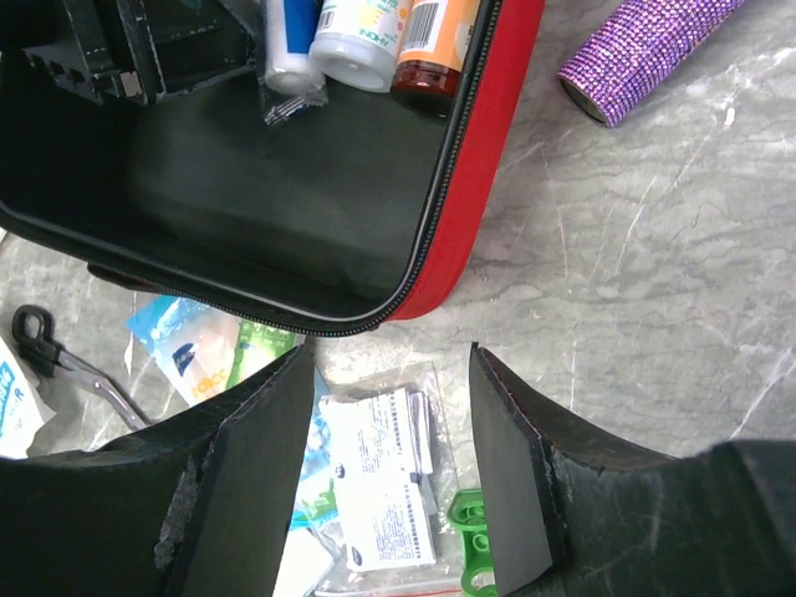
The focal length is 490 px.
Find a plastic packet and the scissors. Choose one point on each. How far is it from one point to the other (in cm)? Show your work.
Plastic packet: pixel (393, 388), depth: about 27.3 cm
Scissors: pixel (45, 355), depth: about 34.9 cm
Gap in the image plane: about 25.4 cm
Depth gap = 34.9 - 27.3 = 7.6 cm
Total distance = sqrt(gap in the image plane^2 + depth gap^2) = sqrt(25.4^2 + 7.6^2) = 26.5 cm
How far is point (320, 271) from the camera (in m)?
0.281
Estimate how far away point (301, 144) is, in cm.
28.2
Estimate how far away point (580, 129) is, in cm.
24.1
